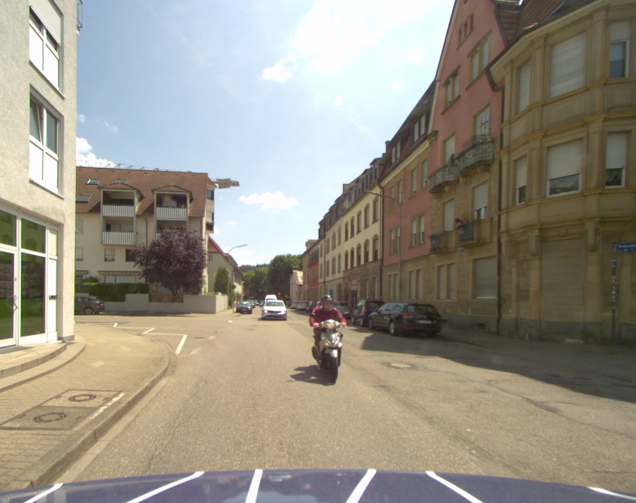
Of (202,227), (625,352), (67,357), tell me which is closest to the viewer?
(67,357)

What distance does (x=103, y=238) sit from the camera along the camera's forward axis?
2917cm

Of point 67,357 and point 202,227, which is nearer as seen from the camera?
point 67,357

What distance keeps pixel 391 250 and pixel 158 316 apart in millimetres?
18831

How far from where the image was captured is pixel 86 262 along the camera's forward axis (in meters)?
29.1

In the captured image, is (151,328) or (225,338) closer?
(225,338)

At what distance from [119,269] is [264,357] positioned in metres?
28.1

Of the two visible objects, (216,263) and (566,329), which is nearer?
(566,329)

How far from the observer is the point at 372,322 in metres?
17.2

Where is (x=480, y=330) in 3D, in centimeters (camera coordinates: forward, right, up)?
(1604, 703, -360)

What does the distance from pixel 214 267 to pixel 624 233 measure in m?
51.7

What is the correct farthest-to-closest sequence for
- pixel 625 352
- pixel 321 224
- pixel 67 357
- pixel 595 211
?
pixel 321 224 > pixel 595 211 > pixel 625 352 > pixel 67 357

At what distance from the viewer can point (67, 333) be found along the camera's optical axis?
8.25 metres

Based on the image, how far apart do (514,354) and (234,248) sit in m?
37.4

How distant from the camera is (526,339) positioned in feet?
44.4

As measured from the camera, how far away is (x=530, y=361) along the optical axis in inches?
388

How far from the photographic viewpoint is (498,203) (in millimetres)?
15936

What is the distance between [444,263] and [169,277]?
2035 cm

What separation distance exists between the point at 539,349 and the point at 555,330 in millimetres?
1550

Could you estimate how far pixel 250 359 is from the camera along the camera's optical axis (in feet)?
27.6

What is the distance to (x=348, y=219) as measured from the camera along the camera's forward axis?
129ft

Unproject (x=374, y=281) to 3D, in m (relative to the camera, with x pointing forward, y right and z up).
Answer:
(30.14, 4.50, -2.69)

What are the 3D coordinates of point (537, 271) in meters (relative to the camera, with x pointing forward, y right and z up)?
(13.49, 7.54, -0.83)
